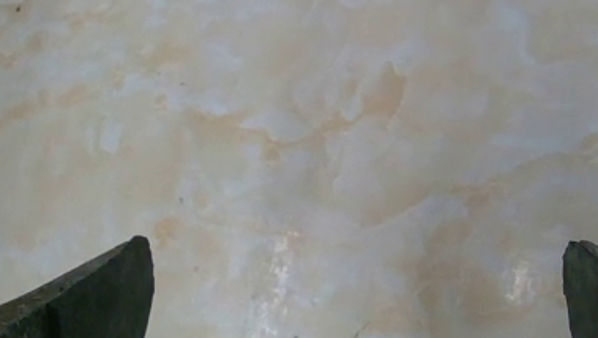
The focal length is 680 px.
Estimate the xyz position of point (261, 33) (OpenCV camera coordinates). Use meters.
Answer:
(-0.015, -0.057, 0.291)

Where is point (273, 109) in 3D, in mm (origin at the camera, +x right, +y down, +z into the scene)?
(-9, -24, 282)

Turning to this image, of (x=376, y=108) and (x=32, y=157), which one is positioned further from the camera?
(x=32, y=157)

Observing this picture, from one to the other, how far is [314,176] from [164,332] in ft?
0.301

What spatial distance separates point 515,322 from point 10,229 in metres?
0.243

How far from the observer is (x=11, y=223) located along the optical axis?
0.343 metres

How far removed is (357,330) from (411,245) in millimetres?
37

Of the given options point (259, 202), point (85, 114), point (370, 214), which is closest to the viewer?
point (370, 214)

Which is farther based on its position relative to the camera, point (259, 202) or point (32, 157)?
point (32, 157)

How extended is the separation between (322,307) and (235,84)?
0.101m

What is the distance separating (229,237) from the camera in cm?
28.2

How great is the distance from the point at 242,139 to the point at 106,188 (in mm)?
73

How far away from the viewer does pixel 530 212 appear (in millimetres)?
226

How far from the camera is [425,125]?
0.249 m

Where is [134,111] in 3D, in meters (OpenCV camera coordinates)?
(-0.073, -0.026, 0.318)

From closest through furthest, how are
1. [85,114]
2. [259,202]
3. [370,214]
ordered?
[370,214] → [259,202] → [85,114]

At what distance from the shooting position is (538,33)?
234mm

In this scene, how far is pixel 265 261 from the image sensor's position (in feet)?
0.893

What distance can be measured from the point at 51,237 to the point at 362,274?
0.157 metres

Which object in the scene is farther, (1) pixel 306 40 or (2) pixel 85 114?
(2) pixel 85 114

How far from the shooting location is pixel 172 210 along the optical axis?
0.979 feet

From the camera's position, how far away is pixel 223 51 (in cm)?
29.9

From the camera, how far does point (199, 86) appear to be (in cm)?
30.2
